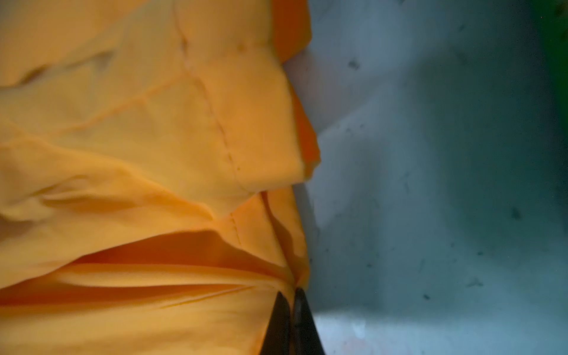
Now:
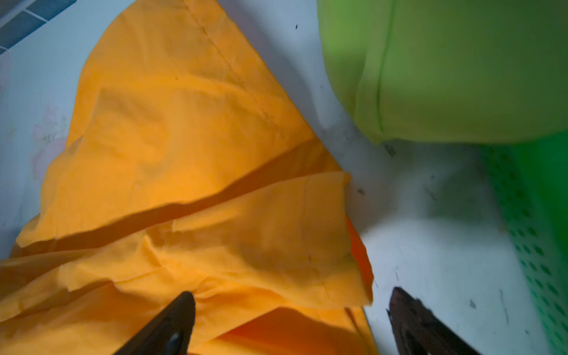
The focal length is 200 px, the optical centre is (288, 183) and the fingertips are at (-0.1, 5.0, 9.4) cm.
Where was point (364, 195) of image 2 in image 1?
[357, 70]
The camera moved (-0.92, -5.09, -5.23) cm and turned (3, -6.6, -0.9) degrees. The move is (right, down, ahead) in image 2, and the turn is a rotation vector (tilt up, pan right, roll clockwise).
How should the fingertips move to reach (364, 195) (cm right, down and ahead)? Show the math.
In image 1: (357, 70)
Lens distortion: small
Without the rotation = (357, 70) rotated by (-3, 6.6, 0.9) degrees = (383, 80)
Parallax in y = 80 - 195 = -115 px
Pixels from centre = 80 - 183 = -103 px
Depth = (focal length · move down - pixels from centre · move ahead) / parallax = (200 · (-5.09) - (-103) · (-5.23)) / (-115) = (-1018 - 538.69) / (-115) = -1556.69 / (-115) = 13.5 cm
Right of the camera = (x - centre x) · depth / focal length = (364 - 288) · 13.5 / 200 = 5.1 cm
Down from the camera = (y - centre y) · depth / focal length = (195 - 183) · 13.5 / 200 = 0.8 cm
Offset = (right, down, depth) - fingertips = (5.1, 0.8, 13.5) - (-0.1, 5.0, 9.4) = (5.2, -4.2, 4.1) cm
Between the fingers? no
